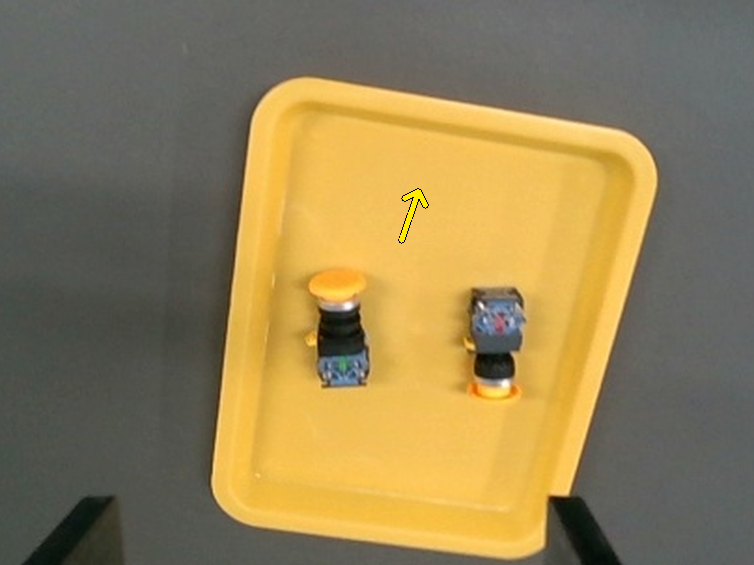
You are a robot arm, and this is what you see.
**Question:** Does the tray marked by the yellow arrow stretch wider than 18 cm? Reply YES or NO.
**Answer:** YES

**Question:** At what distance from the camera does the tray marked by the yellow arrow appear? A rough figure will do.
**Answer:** 50 cm

